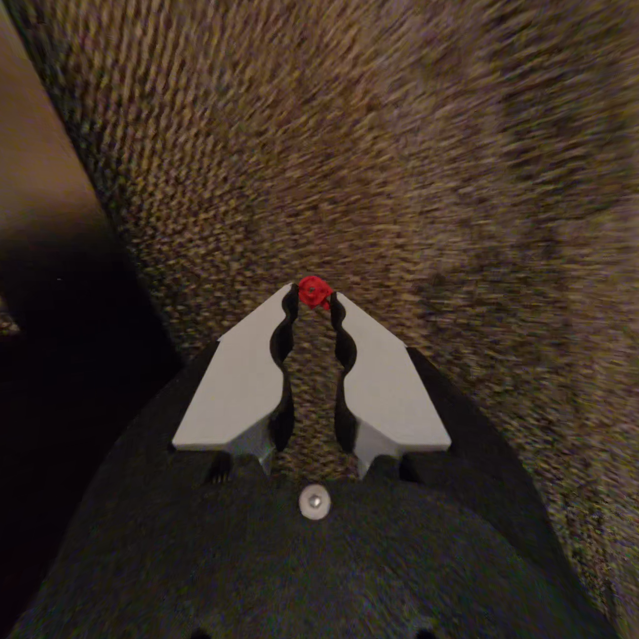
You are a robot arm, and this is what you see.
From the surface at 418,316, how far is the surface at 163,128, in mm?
235 mm
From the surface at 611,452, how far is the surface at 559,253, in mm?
232 mm
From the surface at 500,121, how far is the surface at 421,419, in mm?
261 mm
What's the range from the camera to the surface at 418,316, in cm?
23.3 cm
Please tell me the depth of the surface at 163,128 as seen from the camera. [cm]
18.1 cm
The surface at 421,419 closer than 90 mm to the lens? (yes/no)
yes
